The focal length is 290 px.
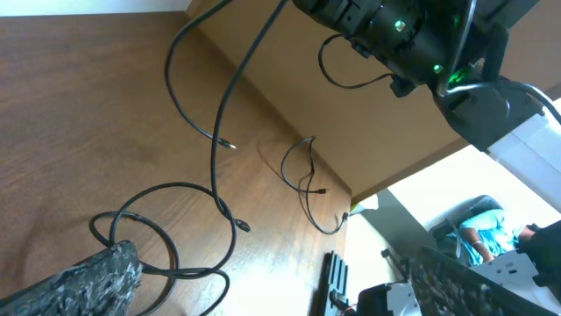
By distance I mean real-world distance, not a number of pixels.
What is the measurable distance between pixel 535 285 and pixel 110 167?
22.99 inches

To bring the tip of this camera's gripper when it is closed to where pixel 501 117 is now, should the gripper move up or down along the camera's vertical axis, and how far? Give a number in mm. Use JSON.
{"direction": "up", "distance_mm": 71}

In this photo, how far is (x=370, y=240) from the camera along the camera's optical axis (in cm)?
273.3

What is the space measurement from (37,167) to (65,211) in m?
0.070

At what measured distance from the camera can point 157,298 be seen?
377 millimetres

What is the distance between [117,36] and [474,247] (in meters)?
3.133

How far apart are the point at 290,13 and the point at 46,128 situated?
0.662m

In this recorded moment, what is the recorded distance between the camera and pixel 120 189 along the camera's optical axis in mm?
425

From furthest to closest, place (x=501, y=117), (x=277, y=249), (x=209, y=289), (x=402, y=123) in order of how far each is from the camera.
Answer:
1. (x=402, y=123)
2. (x=277, y=249)
3. (x=209, y=289)
4. (x=501, y=117)

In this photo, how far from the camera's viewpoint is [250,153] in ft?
2.314

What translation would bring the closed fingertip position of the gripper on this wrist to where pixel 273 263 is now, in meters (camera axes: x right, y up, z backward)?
(-0.013, -0.172, -0.461)

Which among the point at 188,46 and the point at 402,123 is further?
the point at 402,123

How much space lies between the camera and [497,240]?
2.557 metres

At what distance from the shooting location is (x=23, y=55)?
1.422 feet

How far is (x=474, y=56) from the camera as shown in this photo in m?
0.246

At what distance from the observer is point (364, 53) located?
0.268 metres

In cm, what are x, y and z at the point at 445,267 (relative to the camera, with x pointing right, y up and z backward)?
(4.6, -3.1, -8.0)

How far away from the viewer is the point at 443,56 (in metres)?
0.252

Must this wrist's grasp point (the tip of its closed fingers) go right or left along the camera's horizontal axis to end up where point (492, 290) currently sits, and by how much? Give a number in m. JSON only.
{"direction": "right", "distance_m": 0.050}

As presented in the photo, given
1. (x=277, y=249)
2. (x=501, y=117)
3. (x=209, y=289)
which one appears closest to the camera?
(x=501, y=117)

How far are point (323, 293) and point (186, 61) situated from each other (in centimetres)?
64.2

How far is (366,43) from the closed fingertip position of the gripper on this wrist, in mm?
221

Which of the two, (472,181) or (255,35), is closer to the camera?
(255,35)

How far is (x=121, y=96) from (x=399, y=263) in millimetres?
2997

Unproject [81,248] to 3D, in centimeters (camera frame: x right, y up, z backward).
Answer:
(-24.6, -11.2, -34.9)

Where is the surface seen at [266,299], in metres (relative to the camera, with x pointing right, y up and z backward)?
(-0.025, -0.248, -0.497)

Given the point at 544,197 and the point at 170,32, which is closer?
the point at 544,197
